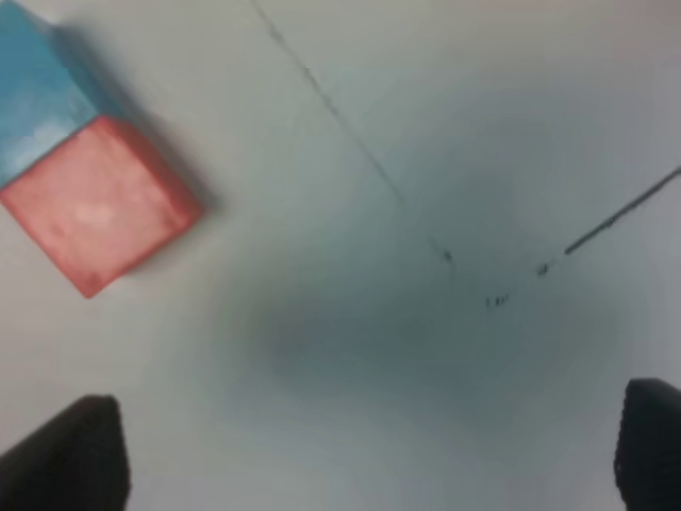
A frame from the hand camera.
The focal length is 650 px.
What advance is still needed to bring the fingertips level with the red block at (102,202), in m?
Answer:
About 0.090 m.
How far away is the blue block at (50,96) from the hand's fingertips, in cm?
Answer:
My estimate: 13.5 cm.
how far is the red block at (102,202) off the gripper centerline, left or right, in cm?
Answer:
Something like 7.2 cm to the left.
